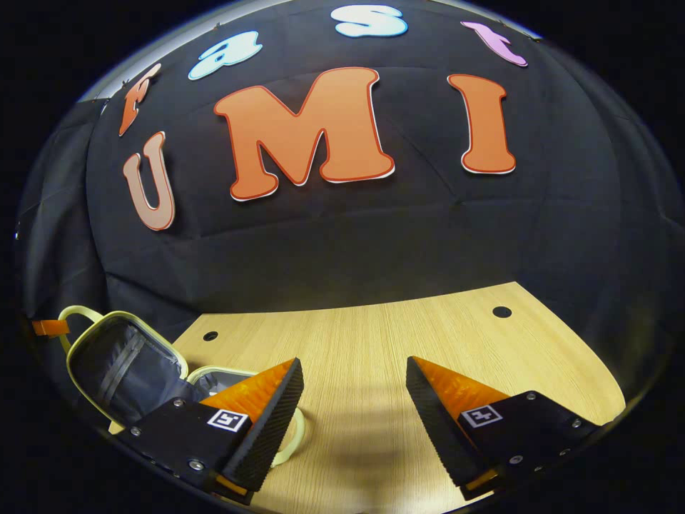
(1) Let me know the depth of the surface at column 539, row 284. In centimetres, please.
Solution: around 57.9cm
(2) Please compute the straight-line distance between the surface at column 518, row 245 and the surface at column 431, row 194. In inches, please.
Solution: around 12.9in
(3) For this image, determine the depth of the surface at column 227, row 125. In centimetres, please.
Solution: around 37.9cm
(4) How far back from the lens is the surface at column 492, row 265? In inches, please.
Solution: around 21.6in
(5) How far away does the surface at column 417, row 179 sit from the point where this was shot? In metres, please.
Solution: around 0.442m
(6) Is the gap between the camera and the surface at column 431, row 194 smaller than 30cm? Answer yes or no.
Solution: no
